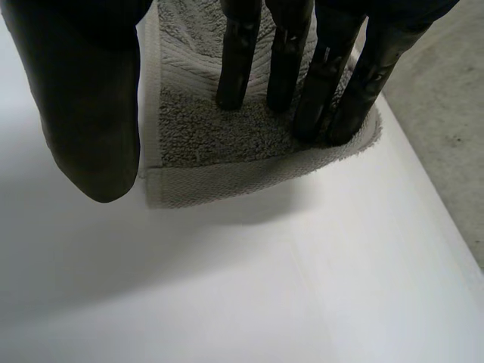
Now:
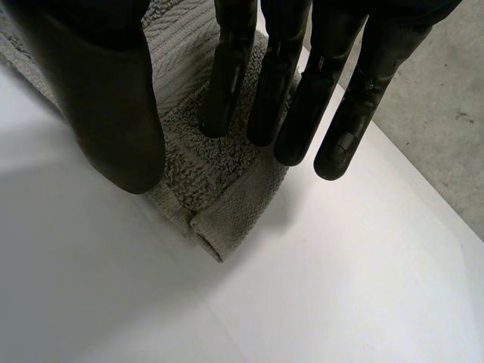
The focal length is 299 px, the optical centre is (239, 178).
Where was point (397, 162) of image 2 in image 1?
[461, 256]
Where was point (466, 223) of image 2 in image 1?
out of view
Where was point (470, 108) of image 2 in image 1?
out of view
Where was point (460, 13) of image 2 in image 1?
out of view
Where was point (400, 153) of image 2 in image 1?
[466, 249]
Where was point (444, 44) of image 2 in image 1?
out of view
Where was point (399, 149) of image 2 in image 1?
[467, 244]
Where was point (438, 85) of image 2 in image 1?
out of view
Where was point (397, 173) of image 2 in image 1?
[458, 266]
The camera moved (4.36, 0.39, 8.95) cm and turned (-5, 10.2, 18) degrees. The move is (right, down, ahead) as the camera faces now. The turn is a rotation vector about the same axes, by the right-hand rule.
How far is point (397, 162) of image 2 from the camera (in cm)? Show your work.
Match in image 1: (461, 256)
Lens distortion: small
With the camera's turn undone = (461, 256) rotated by (5, -10.2, -18) degrees = (394, 166)
Disparity in y = 166 − 162 = 4 px, too small to triangulate
Depth ≈ 48.4 cm
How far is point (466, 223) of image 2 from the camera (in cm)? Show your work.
Match in image 1: out of view, so can't triangulate
Depth ≈ 51.7 cm
